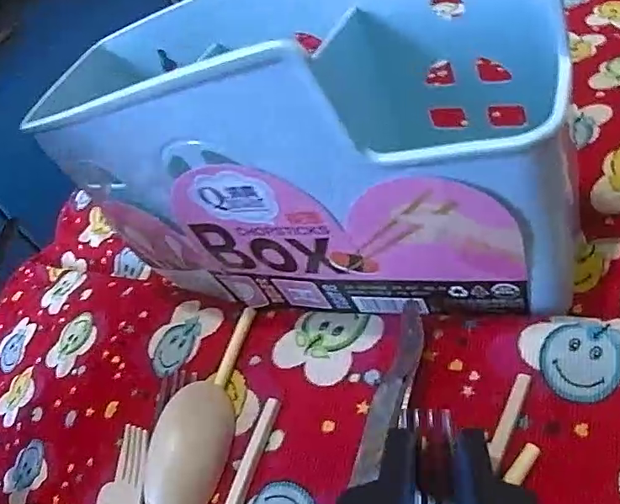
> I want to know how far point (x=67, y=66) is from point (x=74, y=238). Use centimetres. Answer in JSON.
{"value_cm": 41.4}
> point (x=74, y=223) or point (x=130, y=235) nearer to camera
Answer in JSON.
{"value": "point (x=130, y=235)"}
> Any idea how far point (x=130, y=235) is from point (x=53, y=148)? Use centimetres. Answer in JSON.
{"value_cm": 4.9}
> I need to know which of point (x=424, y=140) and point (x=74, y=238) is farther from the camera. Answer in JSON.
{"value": "point (x=74, y=238)"}
